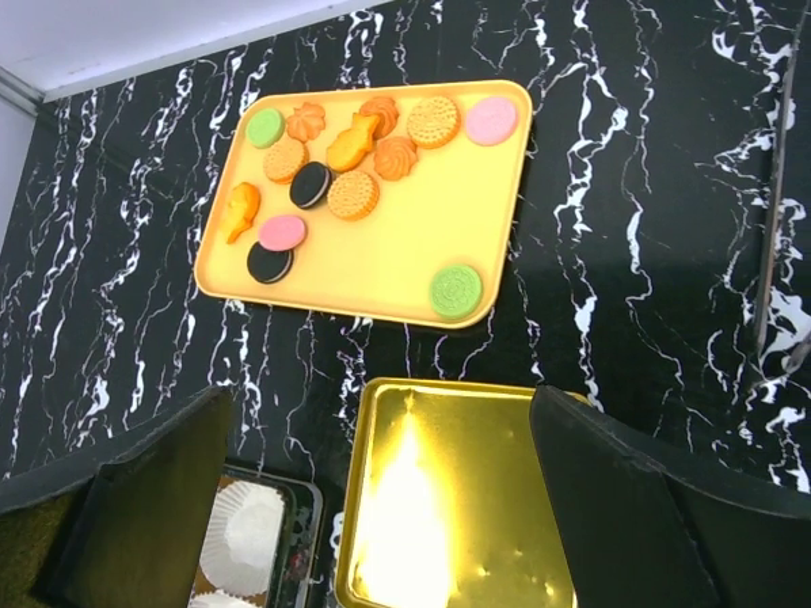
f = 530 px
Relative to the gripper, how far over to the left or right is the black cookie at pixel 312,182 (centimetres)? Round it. left 6 cm
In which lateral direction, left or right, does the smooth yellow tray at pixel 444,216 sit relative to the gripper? right
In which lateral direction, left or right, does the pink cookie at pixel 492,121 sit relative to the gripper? right
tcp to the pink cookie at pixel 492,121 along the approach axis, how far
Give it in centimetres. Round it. ~34 cm
